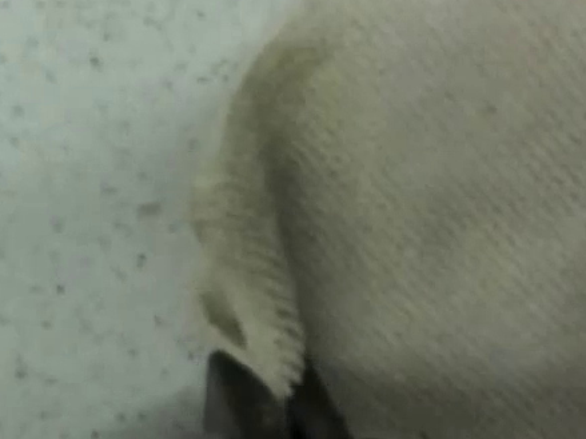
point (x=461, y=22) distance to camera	16.7cm
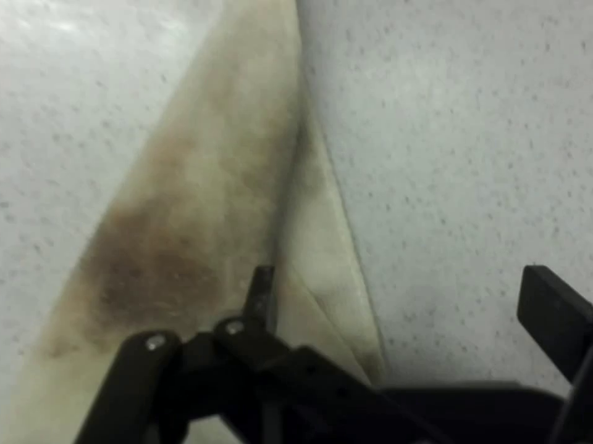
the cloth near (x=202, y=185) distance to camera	19.1cm
